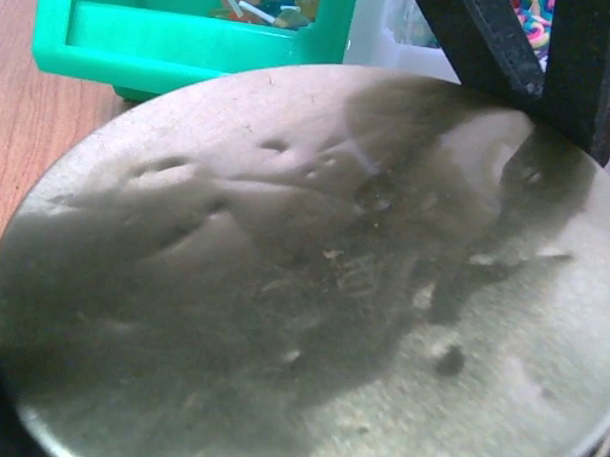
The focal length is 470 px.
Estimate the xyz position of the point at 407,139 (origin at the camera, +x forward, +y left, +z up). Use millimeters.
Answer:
(72, -16, 13)

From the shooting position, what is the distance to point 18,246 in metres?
0.064

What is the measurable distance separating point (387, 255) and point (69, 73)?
171 mm

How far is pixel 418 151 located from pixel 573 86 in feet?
0.084

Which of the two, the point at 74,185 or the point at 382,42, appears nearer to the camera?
the point at 74,185

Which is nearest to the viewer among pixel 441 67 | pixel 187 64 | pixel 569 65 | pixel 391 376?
pixel 391 376

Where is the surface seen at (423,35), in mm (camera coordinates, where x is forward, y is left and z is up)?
(205, -52, 84)

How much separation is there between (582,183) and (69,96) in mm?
222

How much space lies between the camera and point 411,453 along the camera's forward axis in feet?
0.130

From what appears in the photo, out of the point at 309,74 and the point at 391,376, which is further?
the point at 309,74

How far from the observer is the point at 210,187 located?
0.068 meters

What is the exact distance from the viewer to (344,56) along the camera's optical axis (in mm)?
143

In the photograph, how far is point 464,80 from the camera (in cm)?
8.6

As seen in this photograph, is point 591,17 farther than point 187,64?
No

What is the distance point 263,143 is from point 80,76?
139 mm

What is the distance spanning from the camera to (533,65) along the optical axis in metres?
0.080

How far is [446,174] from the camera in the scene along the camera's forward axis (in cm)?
6.5

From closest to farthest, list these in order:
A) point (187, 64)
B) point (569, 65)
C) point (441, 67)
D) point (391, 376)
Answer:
point (391, 376)
point (569, 65)
point (441, 67)
point (187, 64)

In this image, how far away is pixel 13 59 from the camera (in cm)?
24.9

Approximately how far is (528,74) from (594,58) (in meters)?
0.014

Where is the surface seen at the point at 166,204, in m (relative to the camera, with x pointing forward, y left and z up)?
(0.067, 0.020, 0.003)

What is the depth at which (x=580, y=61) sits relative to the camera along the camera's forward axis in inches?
2.64

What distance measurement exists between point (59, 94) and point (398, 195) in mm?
210
